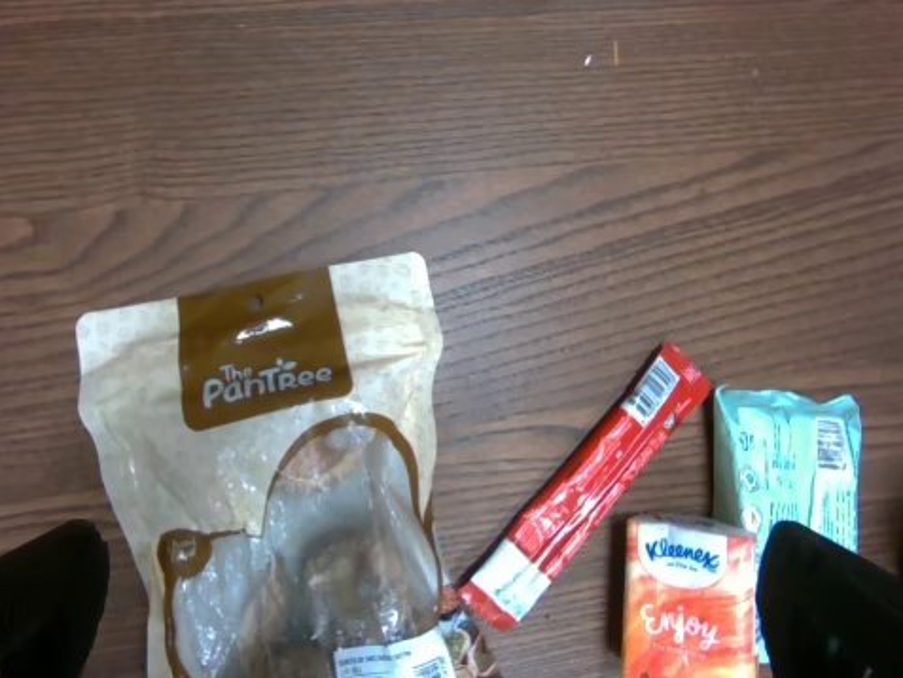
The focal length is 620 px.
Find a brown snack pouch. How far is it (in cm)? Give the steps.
Location: (256, 400)
Edges: (104, 480), (433, 465)
Size in the image = sqrt((433 - 104)**2 + (480 - 465)**2) = 329 px
Real size ~ 14.1 cm
Depth = focal length * real size / size in the image = 620 * 14.1 / 329 = 26.6 cm
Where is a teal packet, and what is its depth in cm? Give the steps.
Location: (786, 453)
Edges: (714, 473), (858, 473)
Size in the image = 858 - 714 = 144 px
Real size ~ 7.3 cm
Depth = focal length * real size / size in the image = 620 * 7.3 / 144 = 31.4 cm
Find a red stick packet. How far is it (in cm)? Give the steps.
Location: (549, 529)
Edges: (479, 615), (690, 362)
Size in the image = sqrt((690 - 479)**2 + (615 - 362)**2) = 329 px
Real size ~ 15.8 cm
Depth = focal length * real size / size in the image = 620 * 15.8 / 329 = 29.8 cm
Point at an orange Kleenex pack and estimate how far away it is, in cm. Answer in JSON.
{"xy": [690, 586], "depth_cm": 26.7}
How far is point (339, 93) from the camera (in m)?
0.297
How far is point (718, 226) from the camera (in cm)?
32.2
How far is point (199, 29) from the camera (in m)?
0.290
